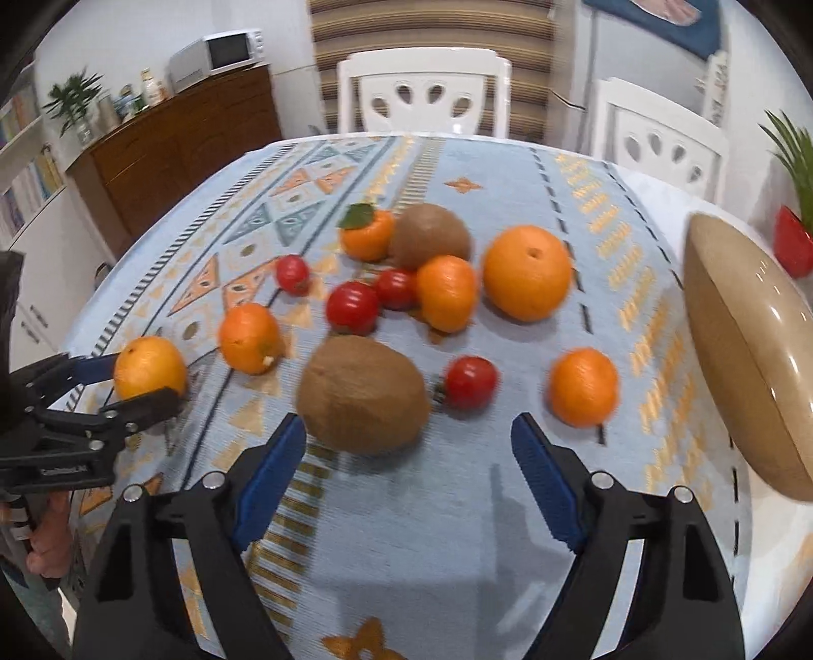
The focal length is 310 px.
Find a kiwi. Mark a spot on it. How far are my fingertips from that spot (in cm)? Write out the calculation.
Where the fingertips would meet: at (410, 422), depth ≈ 12.9 cm
Kiwi: at (364, 394), depth ≈ 12.2 cm
Ahead = object depth − fingertip depth = 12.2 − 12.9 = -0.7 cm
Right of the fingertips ≈ -1.8 cm
Down from the fingertips ≈ -1.3 cm
Distance = √(ahead² + right² + down²) = √((-0.7)² + (-1.8)² + (-1.3)²) = 2.3 cm
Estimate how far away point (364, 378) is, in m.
0.125
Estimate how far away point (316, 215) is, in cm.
30.0
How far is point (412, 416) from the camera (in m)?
0.131
